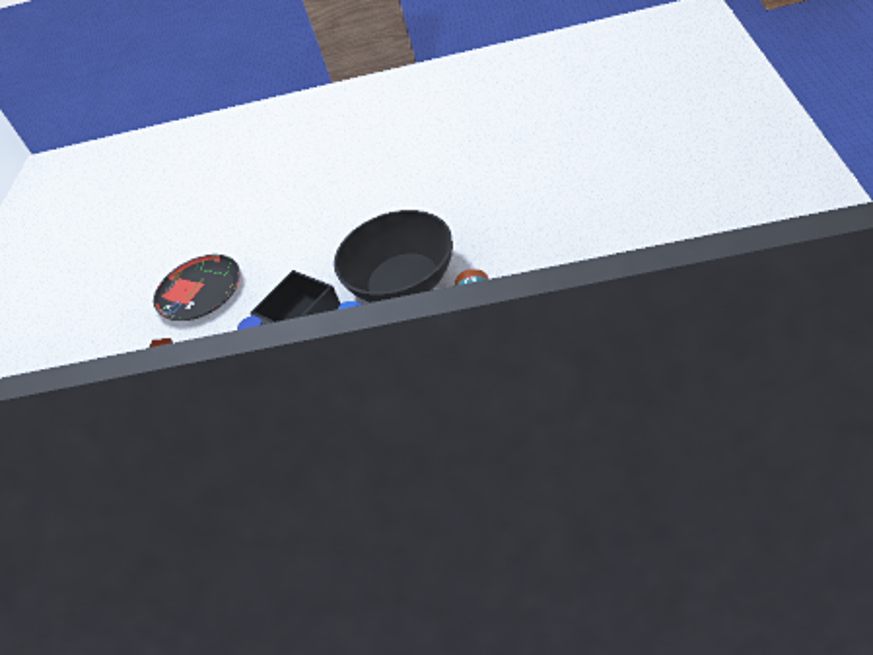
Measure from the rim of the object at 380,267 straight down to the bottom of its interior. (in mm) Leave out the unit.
57
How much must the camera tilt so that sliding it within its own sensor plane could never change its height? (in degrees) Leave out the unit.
44
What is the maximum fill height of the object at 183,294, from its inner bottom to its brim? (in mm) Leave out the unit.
14
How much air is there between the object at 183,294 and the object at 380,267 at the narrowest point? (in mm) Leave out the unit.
184
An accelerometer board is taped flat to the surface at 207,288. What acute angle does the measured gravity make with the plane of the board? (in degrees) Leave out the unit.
90
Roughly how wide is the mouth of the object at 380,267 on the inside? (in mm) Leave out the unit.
164
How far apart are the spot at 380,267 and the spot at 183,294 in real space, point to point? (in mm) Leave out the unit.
326
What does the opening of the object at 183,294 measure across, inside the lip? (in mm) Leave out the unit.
136
